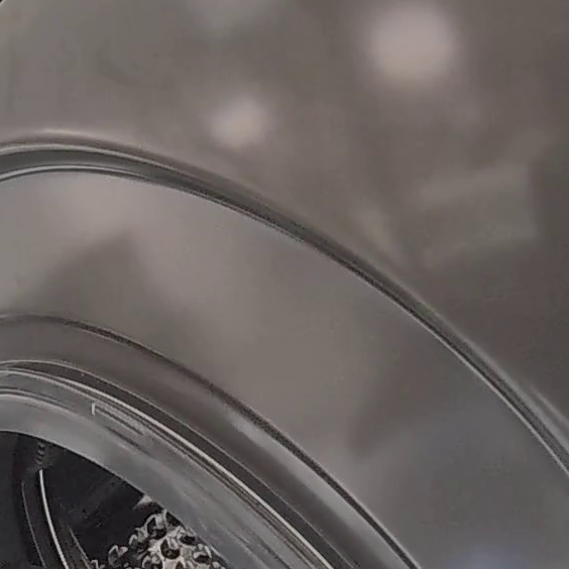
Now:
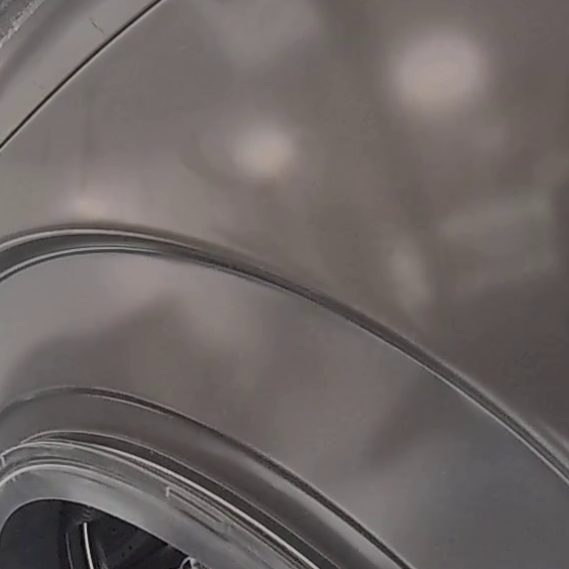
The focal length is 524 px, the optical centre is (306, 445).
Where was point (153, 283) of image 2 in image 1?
[109, 202]
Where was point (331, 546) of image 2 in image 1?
[281, 477]
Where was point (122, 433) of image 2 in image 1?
[73, 363]
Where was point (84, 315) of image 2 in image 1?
[35, 239]
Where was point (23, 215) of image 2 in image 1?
out of view
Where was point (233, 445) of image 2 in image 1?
[183, 371]
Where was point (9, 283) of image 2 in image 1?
out of view
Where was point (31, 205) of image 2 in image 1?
out of view
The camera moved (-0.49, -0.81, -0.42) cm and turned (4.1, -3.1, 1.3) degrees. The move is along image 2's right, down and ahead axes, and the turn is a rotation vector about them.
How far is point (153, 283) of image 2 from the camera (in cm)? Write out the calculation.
Same point in image 1: (109, 202)
Lens distortion: too large to triangulate
Depth ~ 11.7 cm
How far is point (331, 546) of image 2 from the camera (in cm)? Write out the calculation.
Same point in image 1: (281, 477)
Lens distortion: small
Without the rotation = (281, 477) rotated by (-4.1, 3.1, -1.3) degrees = (310, 515)
Disparity in y = 515 - 546 = -31 px
Pixels from centre = 515 - 445 = 70 px
Depth = (focal length * move down - pixels from centre * move ahead) / disparity = (524 * (-0.81) - 70 * (-0.42)) / (-31) = (-424.44 - (-29.4)) / (-31) = -395.04 / (-31) = 12.7 cm
